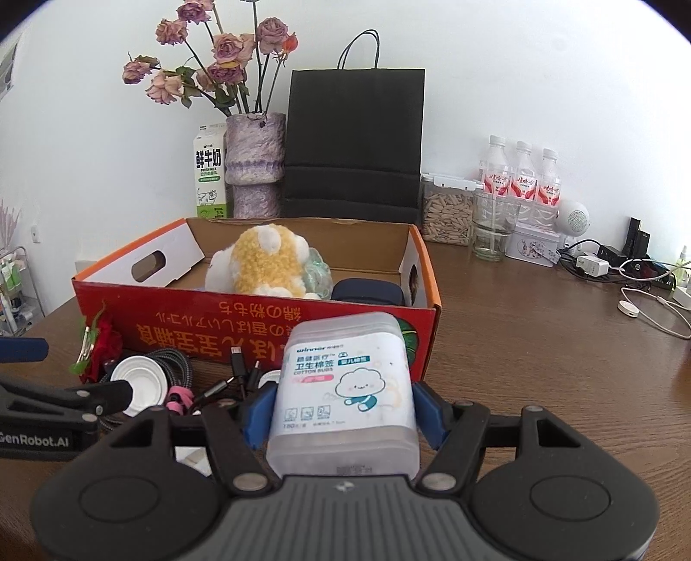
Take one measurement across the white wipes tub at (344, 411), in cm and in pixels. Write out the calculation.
Physical span ≈ 5.3 cm
Opposite edges: (277, 393), (411, 395)
Span in the image = sqrt((411 - 277)^2 + (395 - 393)^2) = 134 px
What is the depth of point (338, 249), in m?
0.42
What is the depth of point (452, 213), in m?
0.55
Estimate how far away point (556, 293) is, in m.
0.41
